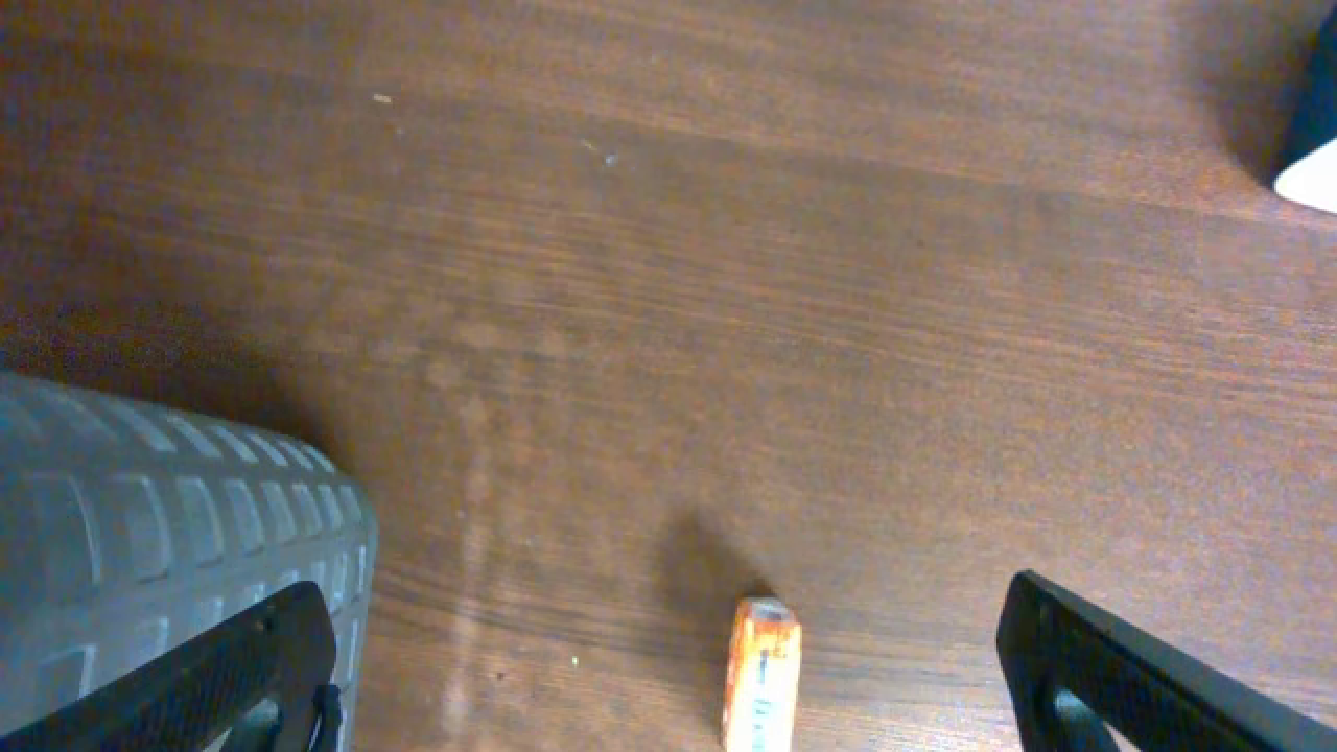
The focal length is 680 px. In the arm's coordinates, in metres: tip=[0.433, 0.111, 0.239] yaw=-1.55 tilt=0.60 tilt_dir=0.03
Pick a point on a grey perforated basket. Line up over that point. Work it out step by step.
Grey perforated basket: at (178, 510)
Where the gripper would land: (668, 514)
Gap right in the picture ≈ -0.121 m
Gap up in the picture ≈ 0.009 m
Picture right, in the arm's axes = (cos(yaw), sin(yaw)) = (cos(-1.55), sin(-1.55)) = (0.021, -1.000)
Picture up, in the arm's axes = (-sin(yaw), cos(yaw)) = (1.000, 0.021)
Move = gap right × picture right + gap up × picture up = -0.121 × (0.021, -1.000) + 0.009 × (1.000, 0.021) = (0.006, 0.121) m
New position = tip + move = (0.433, 0.111) + (0.006, 0.121) = (0.439, 0.232) m
Length of the move = √(0.006² + 0.121²) = 0.121 m
Lined up to begin with (within 0.02 m)? 0.121 ≥ 0.02, so no
